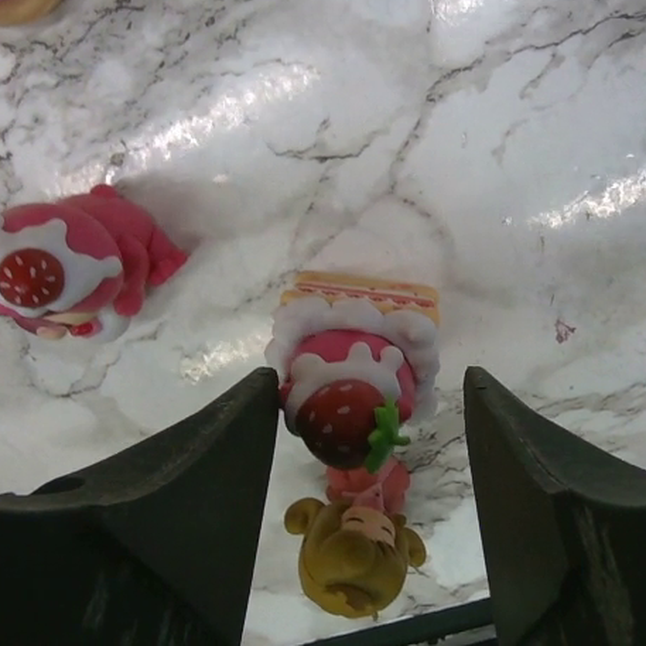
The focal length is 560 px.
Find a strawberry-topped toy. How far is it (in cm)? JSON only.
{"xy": [352, 349], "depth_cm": 14.2}
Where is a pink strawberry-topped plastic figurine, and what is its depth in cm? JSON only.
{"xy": [69, 265], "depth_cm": 13.0}
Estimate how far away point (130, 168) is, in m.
0.175
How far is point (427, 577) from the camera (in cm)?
23.2
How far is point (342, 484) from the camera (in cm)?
20.2
